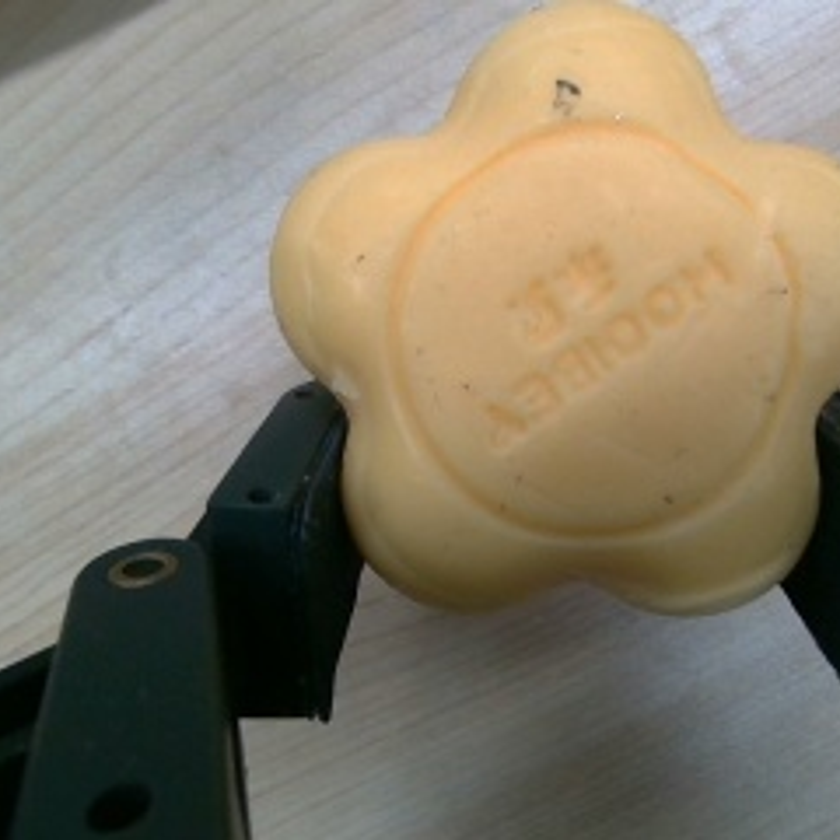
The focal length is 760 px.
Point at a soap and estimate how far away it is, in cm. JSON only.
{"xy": [586, 281], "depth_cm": 6.1}
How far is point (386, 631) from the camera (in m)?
0.13
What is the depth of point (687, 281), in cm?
6.2
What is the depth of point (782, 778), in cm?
13.1
